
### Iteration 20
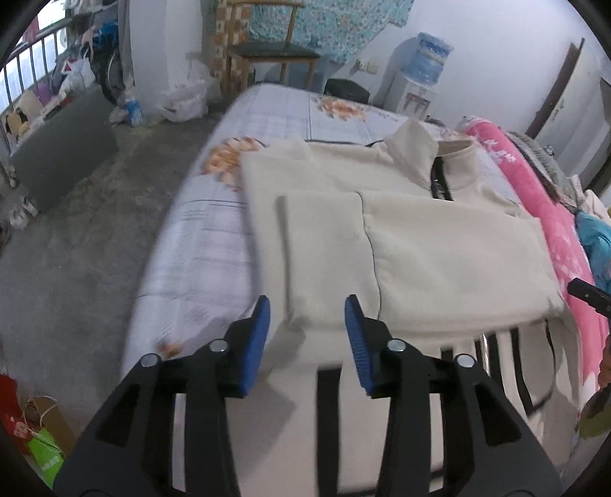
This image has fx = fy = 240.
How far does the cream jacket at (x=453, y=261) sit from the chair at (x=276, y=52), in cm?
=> 113.6 cm
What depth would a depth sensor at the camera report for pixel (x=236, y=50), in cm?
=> 80.0 cm

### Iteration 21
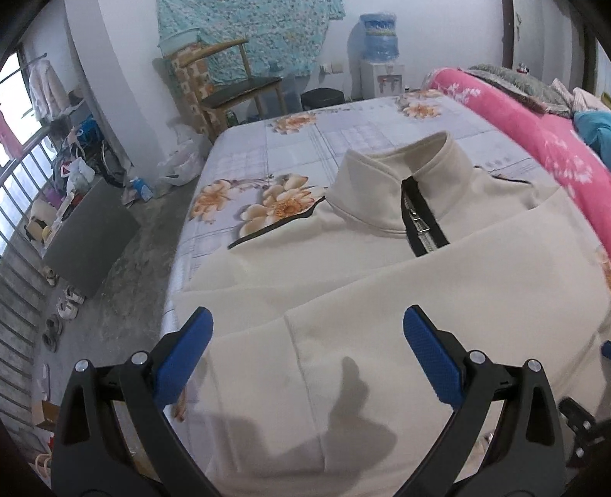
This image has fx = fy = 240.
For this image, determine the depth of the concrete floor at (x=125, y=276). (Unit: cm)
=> 94.4 cm
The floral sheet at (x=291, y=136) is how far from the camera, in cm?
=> 39.9 cm
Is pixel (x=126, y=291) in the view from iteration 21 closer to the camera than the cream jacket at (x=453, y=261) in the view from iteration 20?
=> No

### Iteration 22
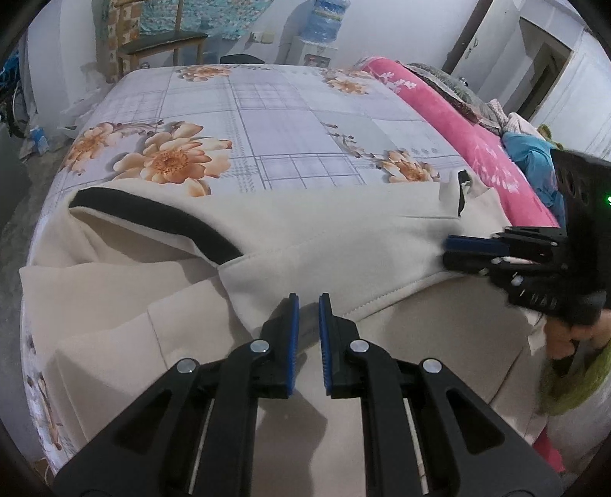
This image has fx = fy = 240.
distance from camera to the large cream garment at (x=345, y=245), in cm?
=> 13.6 cm
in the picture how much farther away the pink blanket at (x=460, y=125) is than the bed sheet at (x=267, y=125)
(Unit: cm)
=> 14.1 cm
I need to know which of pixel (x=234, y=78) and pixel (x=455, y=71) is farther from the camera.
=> Pixel (x=455, y=71)
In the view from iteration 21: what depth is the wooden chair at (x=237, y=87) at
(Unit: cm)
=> 106.3 cm
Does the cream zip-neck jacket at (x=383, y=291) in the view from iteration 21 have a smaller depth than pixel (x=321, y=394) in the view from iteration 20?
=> No
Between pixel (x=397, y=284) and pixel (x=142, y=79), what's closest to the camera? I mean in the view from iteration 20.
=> Pixel (x=397, y=284)
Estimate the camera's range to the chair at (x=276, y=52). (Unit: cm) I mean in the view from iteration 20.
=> 81.5 cm
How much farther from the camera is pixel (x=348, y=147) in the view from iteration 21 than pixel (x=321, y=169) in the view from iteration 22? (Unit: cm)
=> 12.7 cm
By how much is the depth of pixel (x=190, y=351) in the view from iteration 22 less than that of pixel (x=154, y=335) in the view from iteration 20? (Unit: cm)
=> 4.2 cm
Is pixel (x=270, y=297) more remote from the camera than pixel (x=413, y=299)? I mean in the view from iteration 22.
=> No
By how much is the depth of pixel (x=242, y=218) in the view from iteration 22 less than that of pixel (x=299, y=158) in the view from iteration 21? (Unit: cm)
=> 22.3 cm
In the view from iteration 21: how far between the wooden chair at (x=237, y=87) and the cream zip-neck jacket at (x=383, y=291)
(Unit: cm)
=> 136.0 cm
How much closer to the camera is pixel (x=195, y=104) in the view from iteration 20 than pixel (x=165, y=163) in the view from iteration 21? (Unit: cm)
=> 17.3 cm
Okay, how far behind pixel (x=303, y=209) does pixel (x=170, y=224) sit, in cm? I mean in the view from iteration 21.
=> 81.7 cm
